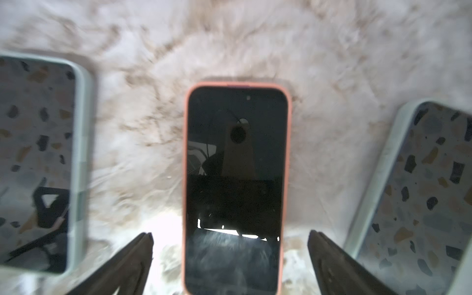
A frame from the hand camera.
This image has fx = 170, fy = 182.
Question: How far must I push the gripper forward so the fingertips line up with the phone located at (238, 116)?
A. 21.6 centimetres B. 4.8 centimetres C. 10.2 centimetres
Answer: B.

Question: vertical gripper-frame offset to the phone located at (238, 116)?
A. up by 5.5 centimetres B. down by 5.5 centimetres
Answer: A.

